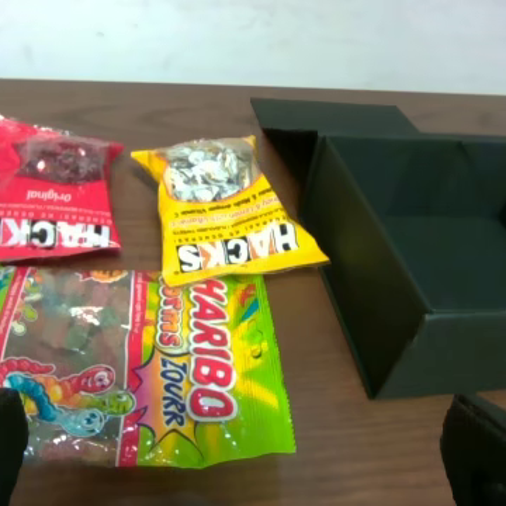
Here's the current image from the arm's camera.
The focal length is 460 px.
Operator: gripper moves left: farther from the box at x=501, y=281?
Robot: Yes.
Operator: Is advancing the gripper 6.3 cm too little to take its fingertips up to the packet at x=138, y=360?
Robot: Yes.
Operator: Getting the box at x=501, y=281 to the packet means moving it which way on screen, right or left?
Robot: Left.
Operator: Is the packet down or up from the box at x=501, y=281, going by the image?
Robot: Down.
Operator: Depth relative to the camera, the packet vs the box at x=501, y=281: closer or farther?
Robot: Closer.
